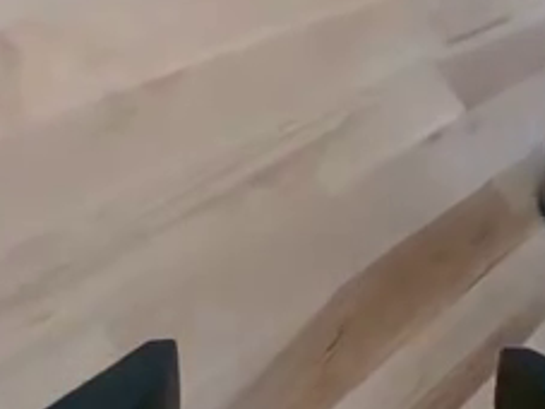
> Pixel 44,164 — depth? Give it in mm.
334 millimeters
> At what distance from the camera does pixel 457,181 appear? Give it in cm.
47.6 centimeters
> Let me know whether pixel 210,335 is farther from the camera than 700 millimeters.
No
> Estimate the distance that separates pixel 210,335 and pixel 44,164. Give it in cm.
10.2 centimeters
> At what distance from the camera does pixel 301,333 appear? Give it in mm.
367 millimeters
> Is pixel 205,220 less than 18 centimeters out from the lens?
No
